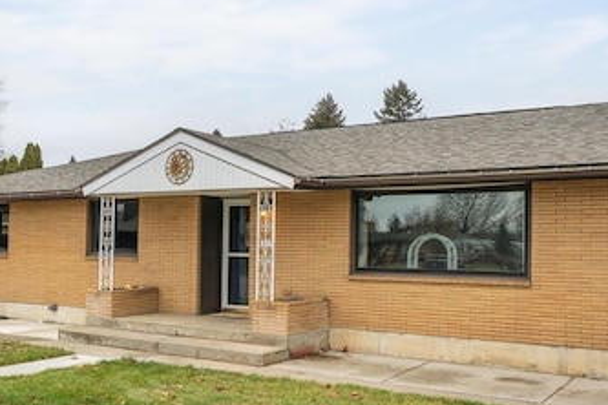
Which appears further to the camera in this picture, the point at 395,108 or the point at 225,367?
the point at 395,108

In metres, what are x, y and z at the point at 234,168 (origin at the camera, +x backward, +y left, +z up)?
(-10.94, 1.15, 0.55)

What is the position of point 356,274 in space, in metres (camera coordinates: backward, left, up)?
(-11.01, -0.83, -1.17)

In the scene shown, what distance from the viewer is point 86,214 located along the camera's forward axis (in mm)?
13653

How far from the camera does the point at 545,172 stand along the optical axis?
9.13 metres

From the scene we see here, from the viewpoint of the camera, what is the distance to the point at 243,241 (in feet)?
42.7

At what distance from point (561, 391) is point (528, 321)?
4.83 feet

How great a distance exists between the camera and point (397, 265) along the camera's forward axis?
10.9 meters

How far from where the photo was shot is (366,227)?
1114 cm

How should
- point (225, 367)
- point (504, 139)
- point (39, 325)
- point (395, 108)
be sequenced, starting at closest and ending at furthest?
1. point (225, 367)
2. point (504, 139)
3. point (39, 325)
4. point (395, 108)

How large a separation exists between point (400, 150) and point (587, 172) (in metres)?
3.39

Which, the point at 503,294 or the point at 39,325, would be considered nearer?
the point at 503,294

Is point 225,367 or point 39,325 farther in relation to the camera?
point 39,325

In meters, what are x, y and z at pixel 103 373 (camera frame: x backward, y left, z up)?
(-8.39, 2.59, -2.21)

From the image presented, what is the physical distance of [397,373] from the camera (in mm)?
9235

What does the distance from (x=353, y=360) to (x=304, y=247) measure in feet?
7.06

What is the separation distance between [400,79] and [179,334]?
5946cm

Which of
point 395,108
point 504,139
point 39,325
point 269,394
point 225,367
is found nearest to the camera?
point 269,394

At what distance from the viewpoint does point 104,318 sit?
39.1 ft

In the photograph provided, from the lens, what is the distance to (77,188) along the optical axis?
13.0 m

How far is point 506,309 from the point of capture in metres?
9.88

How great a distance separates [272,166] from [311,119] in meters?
52.7

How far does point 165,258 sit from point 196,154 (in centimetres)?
270
